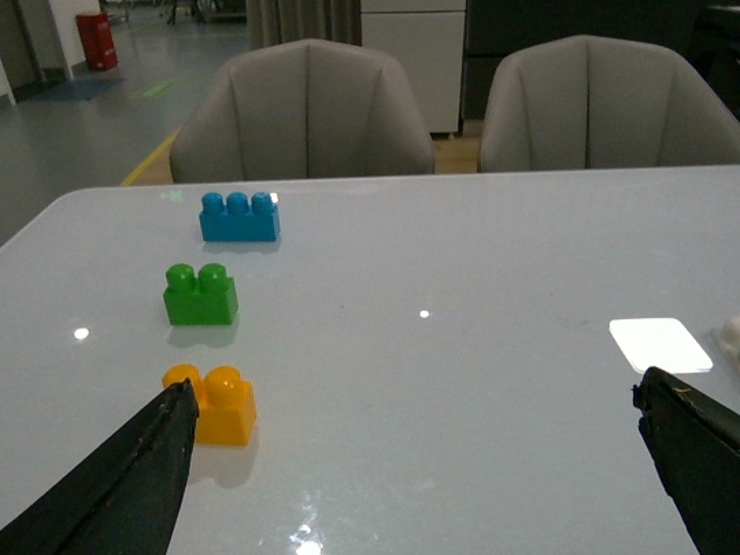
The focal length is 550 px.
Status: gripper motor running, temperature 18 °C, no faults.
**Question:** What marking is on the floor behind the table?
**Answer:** A yellow line

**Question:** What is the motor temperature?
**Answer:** 18 °C

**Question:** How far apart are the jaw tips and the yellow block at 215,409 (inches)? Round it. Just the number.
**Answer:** 13

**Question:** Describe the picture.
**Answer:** Three toy building blocks, blue, green and orange, and a white square sit on a shiny white table with two grey chairs behind it, seen between dark gripper fingers.

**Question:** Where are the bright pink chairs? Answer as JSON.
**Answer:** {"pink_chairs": false, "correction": "the chairs are grey", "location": "behind the table"}

